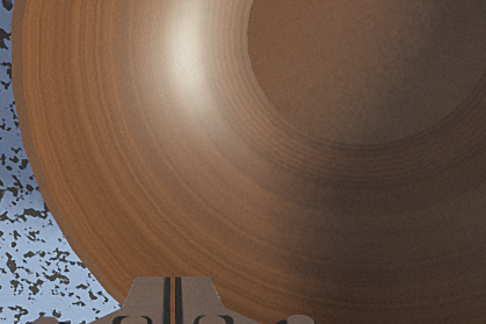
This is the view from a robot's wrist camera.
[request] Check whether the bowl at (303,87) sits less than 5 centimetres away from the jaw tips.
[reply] no
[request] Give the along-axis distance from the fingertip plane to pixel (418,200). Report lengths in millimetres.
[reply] 88 millimetres
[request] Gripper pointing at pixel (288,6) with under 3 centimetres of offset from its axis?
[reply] no
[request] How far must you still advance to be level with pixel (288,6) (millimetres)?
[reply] 92 millimetres
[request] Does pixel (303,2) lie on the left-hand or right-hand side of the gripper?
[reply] right
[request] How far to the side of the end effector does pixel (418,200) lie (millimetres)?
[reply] 86 millimetres right
